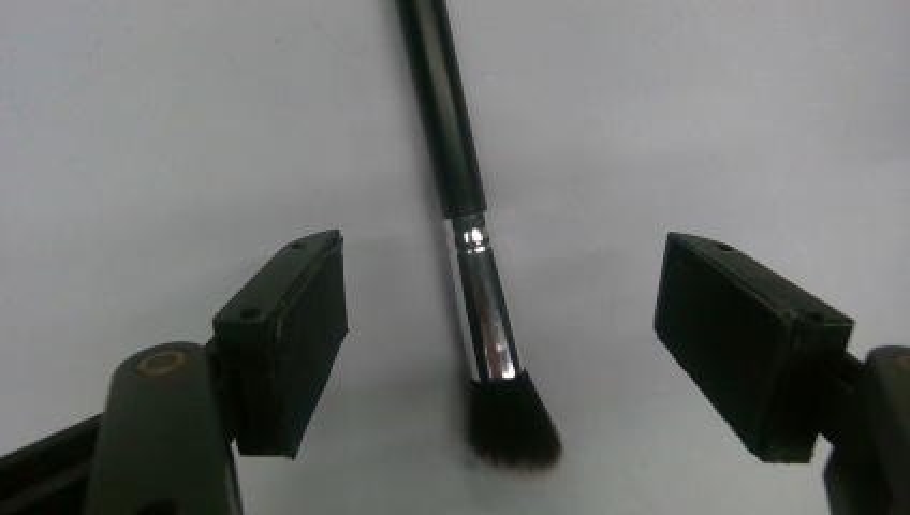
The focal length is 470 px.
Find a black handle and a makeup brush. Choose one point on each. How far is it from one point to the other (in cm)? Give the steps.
Black handle: pixel (443, 108), depth ≈ 11.7 cm
Makeup brush: pixel (514, 434), depth ≈ 13.1 cm
Difference in the image plane ≈ 9.0 cm
Depth difference = 13.1 − 11.7 = 1.4 cm
Straight-line distance = √(difference in the image plane² + depth difference²) = √(9.0² + 1.4²) = 9.1 cm
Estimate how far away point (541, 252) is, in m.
0.138
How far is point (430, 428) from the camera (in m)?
0.141
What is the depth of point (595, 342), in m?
0.145
